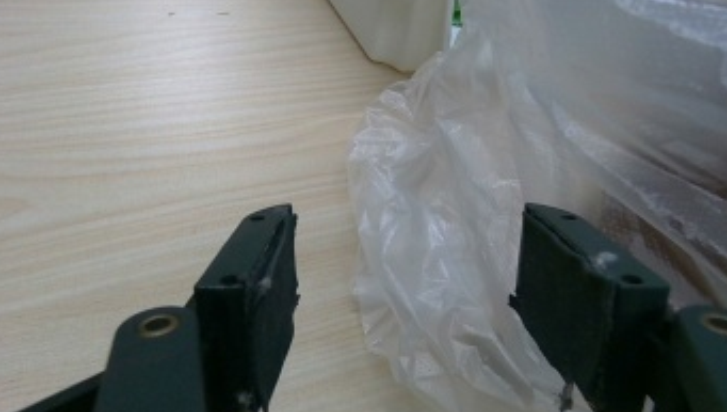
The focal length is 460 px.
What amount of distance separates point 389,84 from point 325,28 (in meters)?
0.07

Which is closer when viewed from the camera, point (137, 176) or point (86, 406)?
point (86, 406)

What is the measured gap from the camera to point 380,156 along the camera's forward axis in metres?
0.21

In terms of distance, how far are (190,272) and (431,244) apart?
9.3 cm

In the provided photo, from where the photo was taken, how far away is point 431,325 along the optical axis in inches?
5.91

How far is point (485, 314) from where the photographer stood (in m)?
0.16

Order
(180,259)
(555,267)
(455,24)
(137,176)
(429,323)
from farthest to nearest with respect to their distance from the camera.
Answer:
(455,24), (137,176), (180,259), (429,323), (555,267)

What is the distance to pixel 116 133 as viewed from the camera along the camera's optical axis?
0.22 m

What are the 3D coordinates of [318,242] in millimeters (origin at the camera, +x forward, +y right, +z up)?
(199, -19, -16)

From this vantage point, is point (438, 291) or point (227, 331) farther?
point (438, 291)

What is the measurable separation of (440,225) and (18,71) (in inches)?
8.96

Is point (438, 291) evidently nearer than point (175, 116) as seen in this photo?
Yes

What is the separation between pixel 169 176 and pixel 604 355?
0.19 meters

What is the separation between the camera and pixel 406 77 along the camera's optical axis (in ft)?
0.98

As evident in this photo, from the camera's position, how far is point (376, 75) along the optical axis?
11.61 inches

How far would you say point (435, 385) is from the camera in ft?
0.48

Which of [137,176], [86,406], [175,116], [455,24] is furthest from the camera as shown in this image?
[455,24]

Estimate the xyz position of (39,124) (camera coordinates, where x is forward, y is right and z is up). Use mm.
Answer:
(215, -151, 38)

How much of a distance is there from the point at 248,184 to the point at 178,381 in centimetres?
16.4

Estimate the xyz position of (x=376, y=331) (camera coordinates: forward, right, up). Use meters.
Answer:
(0.168, 0.005, -0.046)

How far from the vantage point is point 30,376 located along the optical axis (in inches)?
5.68

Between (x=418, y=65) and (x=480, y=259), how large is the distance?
160 mm

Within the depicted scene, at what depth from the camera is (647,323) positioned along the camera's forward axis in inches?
2.69
